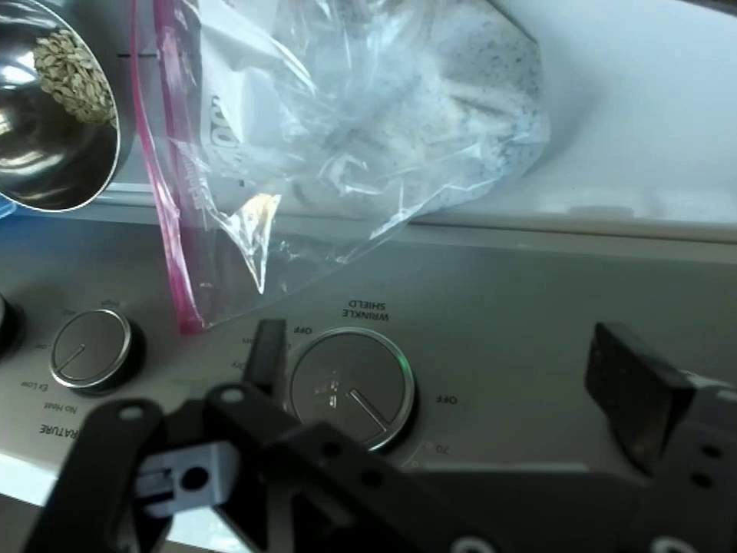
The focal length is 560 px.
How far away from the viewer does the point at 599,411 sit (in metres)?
0.283

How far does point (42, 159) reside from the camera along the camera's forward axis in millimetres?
331

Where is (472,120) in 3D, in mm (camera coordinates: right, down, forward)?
(54, -81, 299)

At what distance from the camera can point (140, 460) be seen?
9.3 centimetres

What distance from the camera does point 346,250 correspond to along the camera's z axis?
0.315 m

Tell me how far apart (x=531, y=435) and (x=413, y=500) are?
220 millimetres

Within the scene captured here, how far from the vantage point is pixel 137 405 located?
10.6cm

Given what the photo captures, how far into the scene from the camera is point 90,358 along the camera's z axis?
1.002 ft

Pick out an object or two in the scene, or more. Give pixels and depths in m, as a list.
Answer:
- metal bowl (24, 108): 0.331 m

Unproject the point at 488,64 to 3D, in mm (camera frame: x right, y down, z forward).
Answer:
(61, -108, 293)

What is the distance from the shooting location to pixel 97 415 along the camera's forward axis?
4.06 inches

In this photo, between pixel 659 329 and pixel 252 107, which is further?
pixel 659 329

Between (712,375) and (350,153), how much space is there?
0.214m

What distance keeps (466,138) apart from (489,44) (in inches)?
1.86

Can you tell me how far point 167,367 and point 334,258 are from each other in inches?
4.52

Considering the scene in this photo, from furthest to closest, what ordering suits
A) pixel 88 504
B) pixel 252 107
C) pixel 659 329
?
pixel 659 329 > pixel 252 107 > pixel 88 504

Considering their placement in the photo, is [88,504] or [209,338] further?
[209,338]

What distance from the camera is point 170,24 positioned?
29.2 centimetres
